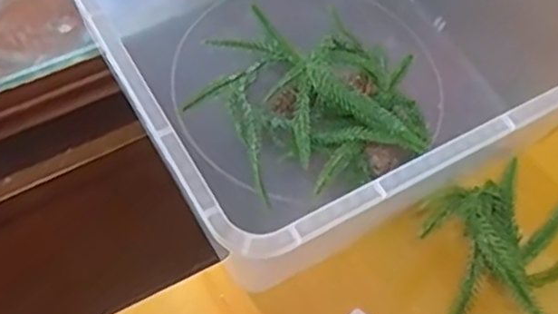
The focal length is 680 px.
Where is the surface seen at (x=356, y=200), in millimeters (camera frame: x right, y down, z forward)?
(33, 18, 292)

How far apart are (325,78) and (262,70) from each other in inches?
2.61

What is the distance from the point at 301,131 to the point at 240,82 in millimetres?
64

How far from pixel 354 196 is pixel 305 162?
14.7cm

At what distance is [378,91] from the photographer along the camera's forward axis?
1.488 ft

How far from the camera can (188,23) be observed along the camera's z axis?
0.52 m

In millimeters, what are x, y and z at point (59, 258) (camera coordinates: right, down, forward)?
(-221, 102, 692)

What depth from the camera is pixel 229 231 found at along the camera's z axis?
0.28 m

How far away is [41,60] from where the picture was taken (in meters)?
0.50

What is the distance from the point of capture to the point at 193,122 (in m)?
0.47

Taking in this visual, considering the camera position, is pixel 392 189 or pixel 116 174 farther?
pixel 116 174

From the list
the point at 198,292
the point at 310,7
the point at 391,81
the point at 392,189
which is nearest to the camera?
the point at 392,189

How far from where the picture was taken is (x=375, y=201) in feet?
0.96

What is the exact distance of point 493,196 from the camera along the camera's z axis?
1.410 feet

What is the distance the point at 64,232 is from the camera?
0.67m

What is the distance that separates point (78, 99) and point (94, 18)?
0.22 meters

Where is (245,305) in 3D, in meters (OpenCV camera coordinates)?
(-0.020, 0.088, 0.406)

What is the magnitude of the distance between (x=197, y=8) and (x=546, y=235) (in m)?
0.30

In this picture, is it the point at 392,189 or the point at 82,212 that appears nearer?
the point at 392,189

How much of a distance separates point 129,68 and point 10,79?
215 millimetres

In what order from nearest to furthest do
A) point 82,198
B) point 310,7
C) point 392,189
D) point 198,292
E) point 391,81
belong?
1. point 392,189
2. point 198,292
3. point 391,81
4. point 310,7
5. point 82,198

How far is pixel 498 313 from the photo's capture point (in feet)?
1.33

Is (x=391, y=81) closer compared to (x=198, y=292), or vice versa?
(x=198, y=292)
